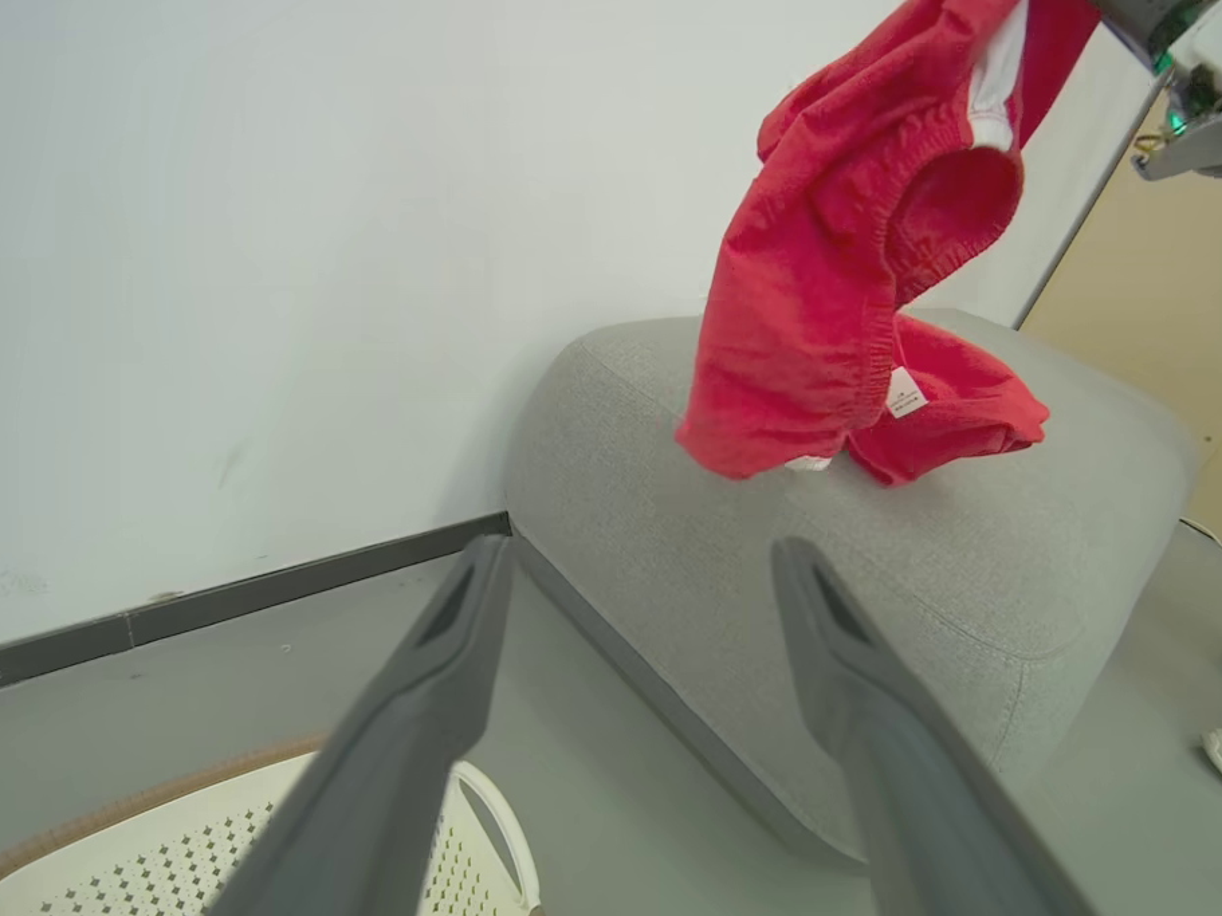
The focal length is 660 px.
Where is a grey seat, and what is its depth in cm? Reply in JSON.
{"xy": [998, 554], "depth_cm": 48.7}
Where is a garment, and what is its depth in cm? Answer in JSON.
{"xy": [885, 189], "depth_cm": 28.7}
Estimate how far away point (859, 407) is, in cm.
33.5
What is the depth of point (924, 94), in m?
0.266
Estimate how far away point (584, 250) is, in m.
0.674
